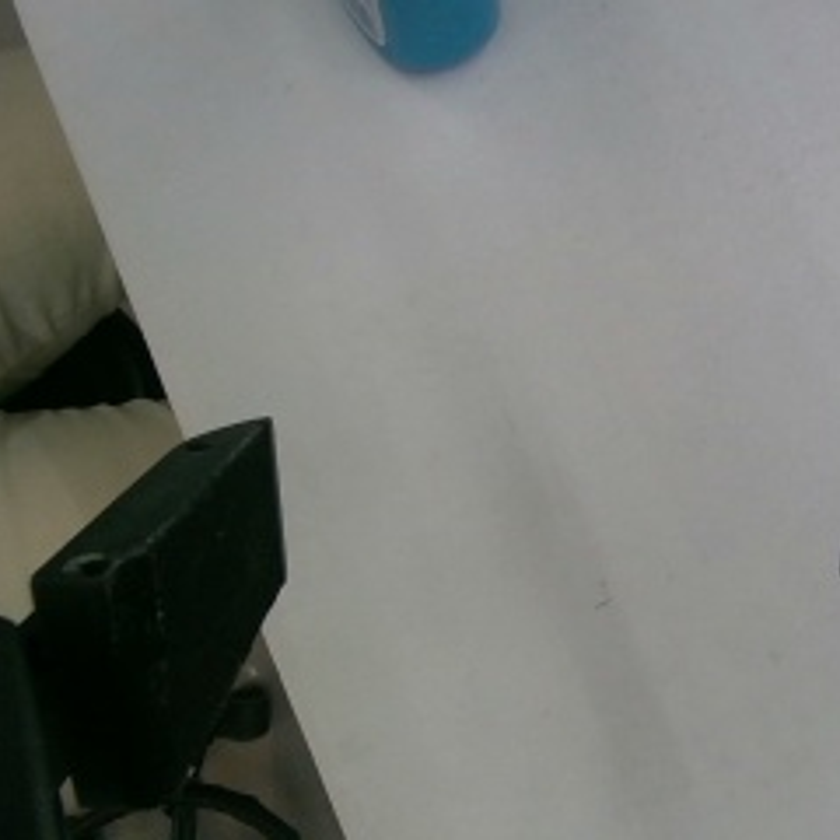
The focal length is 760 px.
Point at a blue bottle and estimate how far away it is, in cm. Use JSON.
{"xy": [442, 43], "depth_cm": 24.2}
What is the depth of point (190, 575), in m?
0.08
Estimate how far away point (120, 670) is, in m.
0.07
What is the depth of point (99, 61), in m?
0.26
